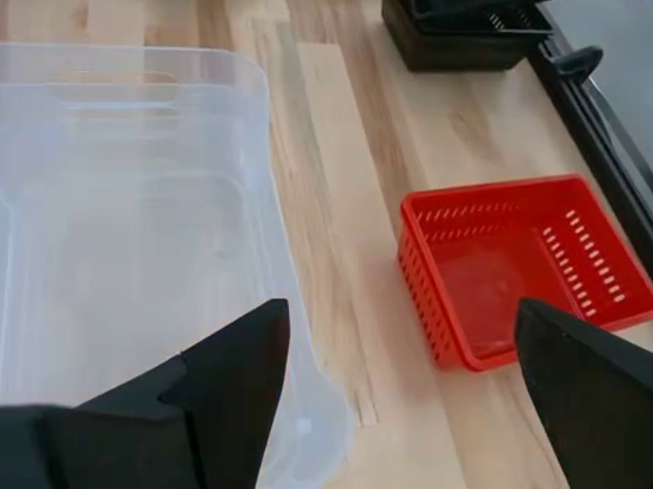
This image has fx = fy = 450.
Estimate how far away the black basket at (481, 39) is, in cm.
44.2
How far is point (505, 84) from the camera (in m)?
0.477
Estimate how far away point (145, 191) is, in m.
0.309
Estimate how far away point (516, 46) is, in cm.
44.6
